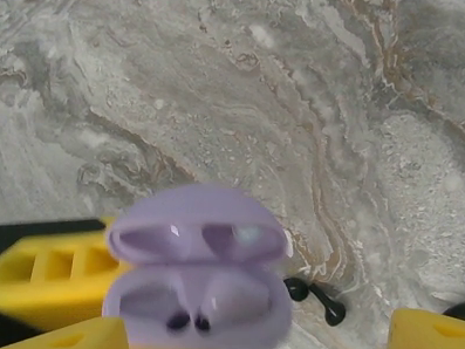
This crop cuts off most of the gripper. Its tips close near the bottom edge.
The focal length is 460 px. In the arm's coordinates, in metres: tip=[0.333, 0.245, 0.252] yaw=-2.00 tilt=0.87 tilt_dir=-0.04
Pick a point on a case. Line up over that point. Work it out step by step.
Case: pixel (198, 284)
Spot straight below the gripper: (295, 331)
Offset right in the image ≈ -0.022 m
Offset up in the image ≈ 0.012 m
Image right, in the arm's axes = (cos(yaw), sin(yaw)) = (cos(-2.00), sin(-2.00)) = (-0.416, -0.909)
Image up, in the arm's axes = (-sin(yaw), cos(yaw)) = (0.909, -0.416)
Move = offset right × image right + offset up × image up = -0.022 × (-0.416, -0.909) + 0.012 × (0.909, -0.416) = (0.020, 0.015) m
New position = tip + move = (0.333, 0.245) + (0.020, 0.015) = (0.353, 0.260) m
Distance to move = √(0.020² + 0.015²) = 0.025 m
Lined up already (within 0.02 m)? 0.025 ≥ 0.02, so no
